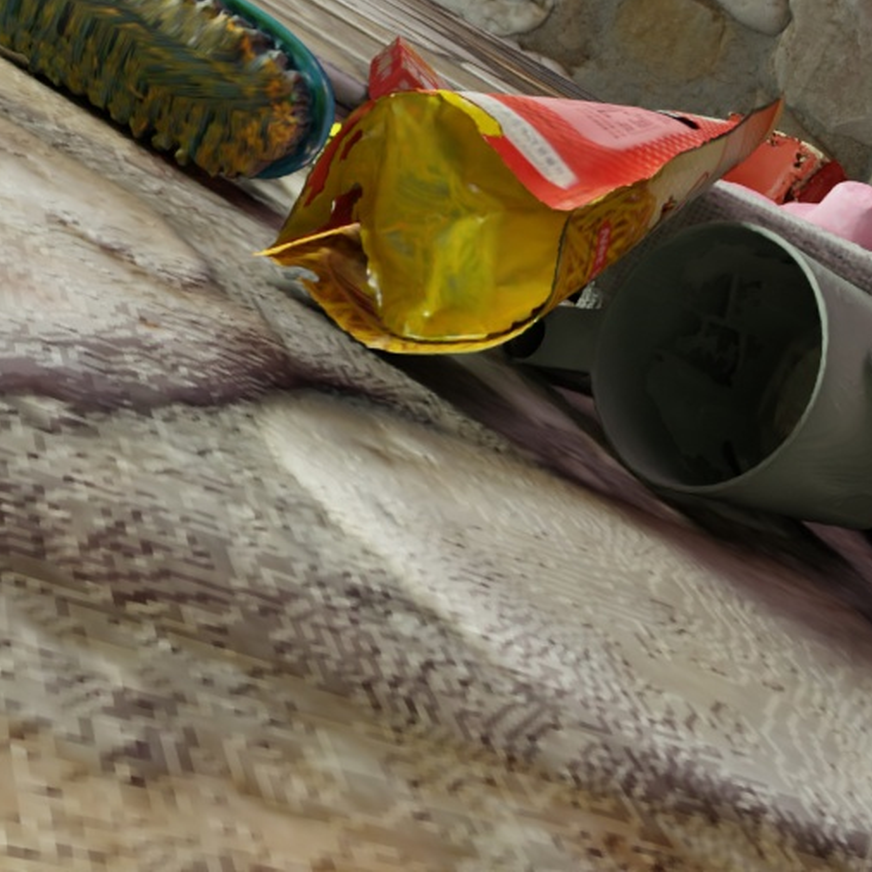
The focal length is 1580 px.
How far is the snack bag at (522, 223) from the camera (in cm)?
51.8
